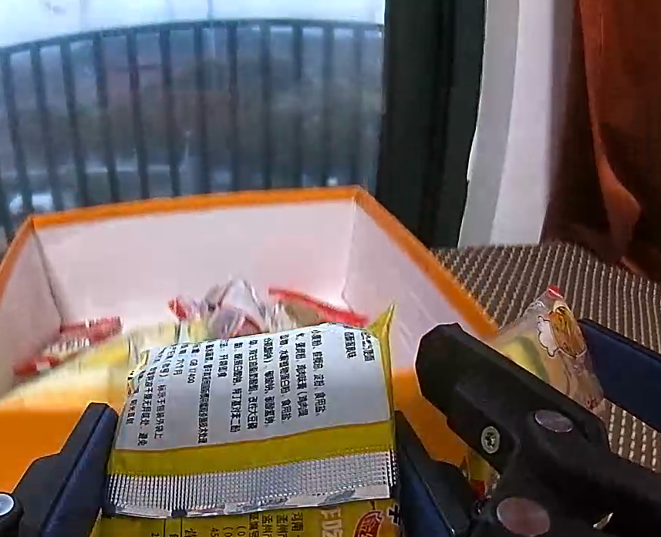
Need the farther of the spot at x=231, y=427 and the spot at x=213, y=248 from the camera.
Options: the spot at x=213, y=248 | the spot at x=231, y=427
the spot at x=213, y=248
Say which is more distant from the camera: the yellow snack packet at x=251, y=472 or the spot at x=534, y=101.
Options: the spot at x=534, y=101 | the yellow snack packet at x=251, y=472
the spot at x=534, y=101
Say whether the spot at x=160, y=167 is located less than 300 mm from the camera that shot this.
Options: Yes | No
No
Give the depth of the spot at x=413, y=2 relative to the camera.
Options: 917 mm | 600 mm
600 mm
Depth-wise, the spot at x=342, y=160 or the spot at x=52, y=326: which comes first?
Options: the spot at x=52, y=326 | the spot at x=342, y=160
the spot at x=52, y=326
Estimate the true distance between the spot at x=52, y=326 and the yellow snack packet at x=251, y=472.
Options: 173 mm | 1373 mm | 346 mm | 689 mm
346 mm
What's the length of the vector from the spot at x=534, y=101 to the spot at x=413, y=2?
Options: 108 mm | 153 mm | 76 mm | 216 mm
216 mm
